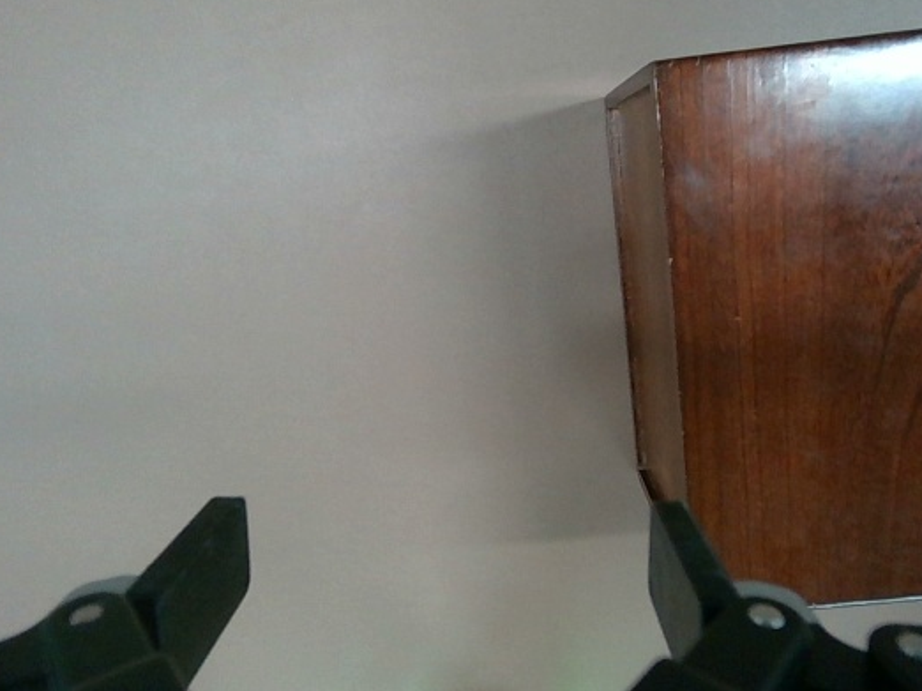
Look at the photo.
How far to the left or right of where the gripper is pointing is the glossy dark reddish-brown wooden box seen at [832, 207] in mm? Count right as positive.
+205

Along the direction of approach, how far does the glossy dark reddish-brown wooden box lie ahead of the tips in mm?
234

